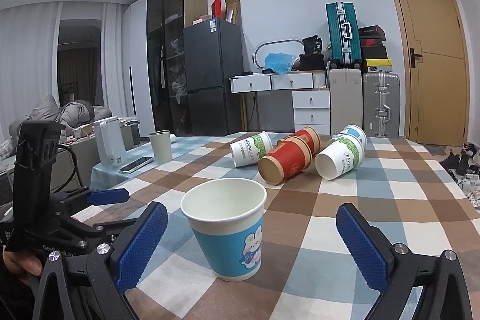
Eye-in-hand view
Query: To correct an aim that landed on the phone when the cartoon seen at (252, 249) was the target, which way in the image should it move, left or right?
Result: Right
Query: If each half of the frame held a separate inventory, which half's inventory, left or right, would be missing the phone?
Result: Right
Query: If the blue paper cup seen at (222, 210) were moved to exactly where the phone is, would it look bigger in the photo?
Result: No
